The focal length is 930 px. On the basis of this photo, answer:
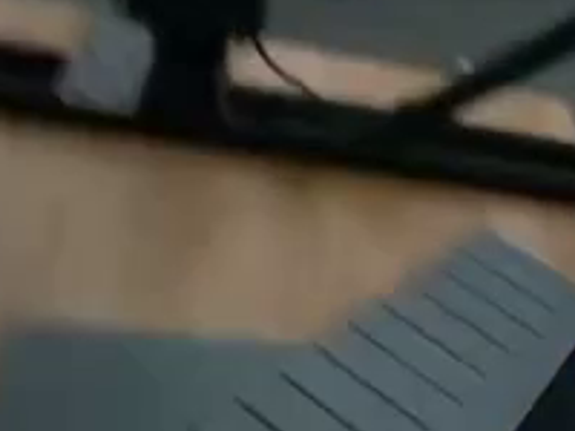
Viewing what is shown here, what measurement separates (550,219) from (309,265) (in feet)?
0.716

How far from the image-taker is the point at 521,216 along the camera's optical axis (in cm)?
73.4

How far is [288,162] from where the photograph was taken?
738 mm

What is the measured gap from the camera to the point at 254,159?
73.2 centimetres

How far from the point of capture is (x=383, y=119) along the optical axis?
757mm

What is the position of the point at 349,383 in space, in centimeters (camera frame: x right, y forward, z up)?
(3.8, 56.6, -10.0)

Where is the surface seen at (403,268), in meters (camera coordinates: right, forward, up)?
(0.082, 0.657, -0.037)

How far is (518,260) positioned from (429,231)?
0.071 m

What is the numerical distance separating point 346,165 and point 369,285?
13.8 centimetres

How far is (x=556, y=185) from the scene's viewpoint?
0.759 meters

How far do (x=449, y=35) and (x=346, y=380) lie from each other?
2239mm

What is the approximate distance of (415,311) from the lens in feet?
2.054

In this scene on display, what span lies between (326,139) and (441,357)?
21.6 cm

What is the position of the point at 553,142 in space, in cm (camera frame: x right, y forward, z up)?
(23.5, 80.7, 6.6)

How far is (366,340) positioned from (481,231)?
0.164 metres

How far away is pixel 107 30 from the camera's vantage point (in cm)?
80.5

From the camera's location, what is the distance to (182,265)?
2.059 feet

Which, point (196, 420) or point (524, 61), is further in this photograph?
point (524, 61)

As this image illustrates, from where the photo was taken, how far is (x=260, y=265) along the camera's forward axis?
25.12 inches
